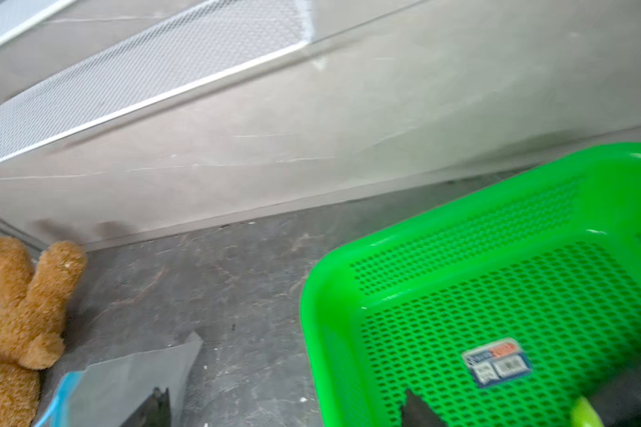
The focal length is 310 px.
How big is the sticker at 497,363 along its longest side? Answer in m. -> Approx. 0.056 meters
Hey, which is nearer the camera, the eggplant at 598,414 or the green basket at 589,255? -> The eggplant
